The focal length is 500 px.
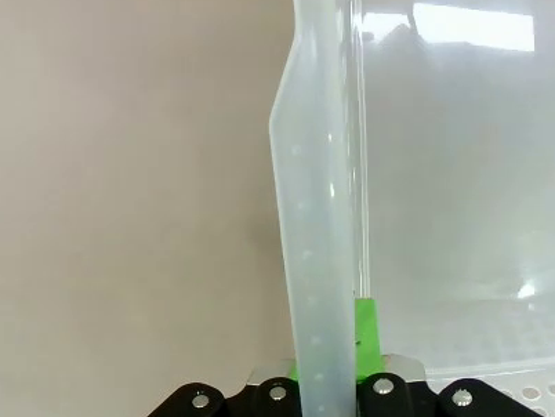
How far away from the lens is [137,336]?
25.2 centimetres

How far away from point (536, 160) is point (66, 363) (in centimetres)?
27.4

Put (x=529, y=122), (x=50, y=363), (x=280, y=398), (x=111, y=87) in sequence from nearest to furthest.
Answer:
(x=280, y=398) < (x=529, y=122) < (x=111, y=87) < (x=50, y=363)

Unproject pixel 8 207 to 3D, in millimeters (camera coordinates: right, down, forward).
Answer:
(-144, 0, 241)

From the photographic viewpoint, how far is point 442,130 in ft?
0.572

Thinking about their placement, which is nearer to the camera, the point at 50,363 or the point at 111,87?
the point at 111,87

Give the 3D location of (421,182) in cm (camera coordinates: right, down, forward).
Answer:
(5.5, -1.0, 18.4)

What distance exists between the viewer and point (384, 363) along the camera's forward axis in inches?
4.48

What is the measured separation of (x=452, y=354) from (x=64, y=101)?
212 mm

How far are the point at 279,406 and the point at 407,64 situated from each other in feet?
0.410

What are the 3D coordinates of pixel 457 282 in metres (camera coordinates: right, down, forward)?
(0.075, 0.031, 0.199)

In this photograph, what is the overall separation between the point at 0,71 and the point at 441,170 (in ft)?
0.676

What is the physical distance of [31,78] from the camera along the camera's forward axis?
209 mm

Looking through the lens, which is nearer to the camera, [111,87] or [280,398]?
[280,398]

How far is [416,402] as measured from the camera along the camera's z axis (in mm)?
101

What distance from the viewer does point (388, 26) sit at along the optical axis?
167 mm

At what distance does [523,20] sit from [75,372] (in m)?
0.295

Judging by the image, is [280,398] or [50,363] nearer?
[280,398]

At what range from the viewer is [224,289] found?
0.227 m

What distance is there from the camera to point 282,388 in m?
0.107

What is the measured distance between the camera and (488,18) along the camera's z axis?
155 mm

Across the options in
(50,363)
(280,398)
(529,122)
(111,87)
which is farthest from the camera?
(50,363)

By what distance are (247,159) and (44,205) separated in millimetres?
112
